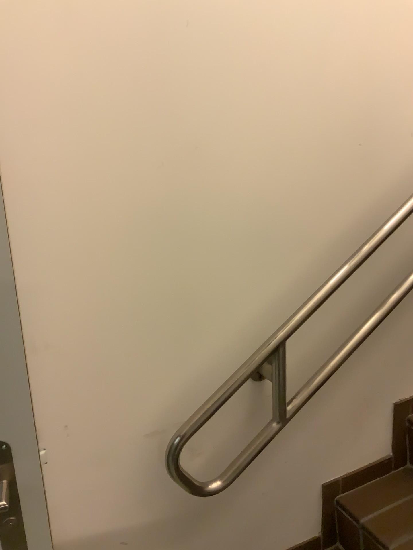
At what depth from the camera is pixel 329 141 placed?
1.12 meters

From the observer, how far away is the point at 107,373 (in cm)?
99

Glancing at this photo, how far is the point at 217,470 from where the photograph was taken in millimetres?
1159

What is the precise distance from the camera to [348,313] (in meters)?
1.26

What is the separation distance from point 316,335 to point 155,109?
2.31 feet

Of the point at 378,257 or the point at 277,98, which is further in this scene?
the point at 378,257

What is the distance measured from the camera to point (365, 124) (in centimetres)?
116

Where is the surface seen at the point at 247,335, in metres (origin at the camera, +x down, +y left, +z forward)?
(0.16, -0.10, 1.13)

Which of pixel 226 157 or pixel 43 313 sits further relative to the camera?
pixel 226 157

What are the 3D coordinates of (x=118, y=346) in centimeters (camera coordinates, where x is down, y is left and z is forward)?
(16, 19, 99)

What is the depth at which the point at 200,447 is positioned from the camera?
1.13m

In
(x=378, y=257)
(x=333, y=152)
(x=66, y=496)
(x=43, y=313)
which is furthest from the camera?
(x=378, y=257)

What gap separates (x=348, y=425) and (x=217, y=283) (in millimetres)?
642

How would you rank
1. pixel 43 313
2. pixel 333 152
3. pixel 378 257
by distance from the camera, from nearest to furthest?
1. pixel 43 313
2. pixel 333 152
3. pixel 378 257

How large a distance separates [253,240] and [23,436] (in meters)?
0.63

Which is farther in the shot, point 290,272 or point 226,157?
point 290,272

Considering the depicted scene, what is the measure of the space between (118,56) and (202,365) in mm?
687

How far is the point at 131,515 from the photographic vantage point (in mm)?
1082

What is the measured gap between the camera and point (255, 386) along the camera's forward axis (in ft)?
3.84

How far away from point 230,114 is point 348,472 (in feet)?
3.58

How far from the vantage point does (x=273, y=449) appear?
1.23 m

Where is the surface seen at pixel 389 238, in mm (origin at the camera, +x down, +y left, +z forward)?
(-84, -504, 1263)

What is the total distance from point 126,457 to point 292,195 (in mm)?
722
